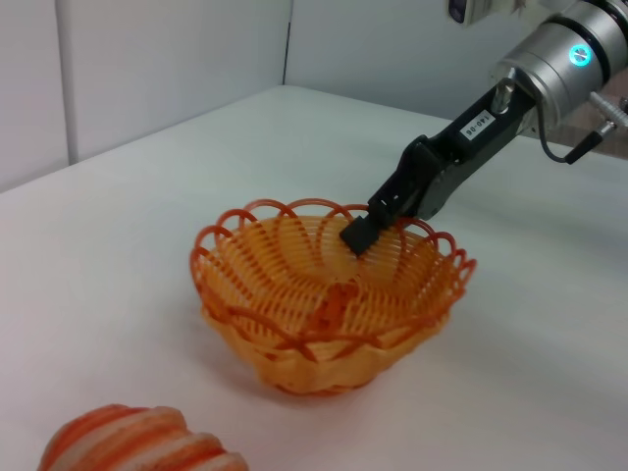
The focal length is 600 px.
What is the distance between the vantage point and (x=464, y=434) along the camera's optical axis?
278mm

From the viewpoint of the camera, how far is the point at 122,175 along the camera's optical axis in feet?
1.592

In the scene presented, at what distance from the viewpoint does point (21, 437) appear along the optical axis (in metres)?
0.245

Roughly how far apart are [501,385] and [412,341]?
0.072 meters

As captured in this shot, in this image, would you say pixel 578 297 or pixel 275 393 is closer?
pixel 275 393

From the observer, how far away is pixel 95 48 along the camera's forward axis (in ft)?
1.562

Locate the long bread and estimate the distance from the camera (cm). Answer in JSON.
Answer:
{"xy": [137, 446], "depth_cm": 20.4}

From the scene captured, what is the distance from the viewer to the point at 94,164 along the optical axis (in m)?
0.498

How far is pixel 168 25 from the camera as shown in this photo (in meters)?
0.552

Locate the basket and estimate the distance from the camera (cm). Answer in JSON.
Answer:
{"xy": [328, 304], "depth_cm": 33.7}

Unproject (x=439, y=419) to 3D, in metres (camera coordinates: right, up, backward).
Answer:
(0.062, -0.085, -0.284)

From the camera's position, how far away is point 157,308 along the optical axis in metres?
0.334

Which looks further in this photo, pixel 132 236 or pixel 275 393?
pixel 132 236

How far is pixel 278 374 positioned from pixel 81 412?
3.39 inches

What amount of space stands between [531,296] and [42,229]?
32.3 cm

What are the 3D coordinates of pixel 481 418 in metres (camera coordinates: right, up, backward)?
(0.083, -0.086, -0.288)

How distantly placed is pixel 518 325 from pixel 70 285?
0.264 meters

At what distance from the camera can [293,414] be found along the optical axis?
27.5 cm

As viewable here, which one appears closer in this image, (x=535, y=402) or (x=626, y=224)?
(x=535, y=402)
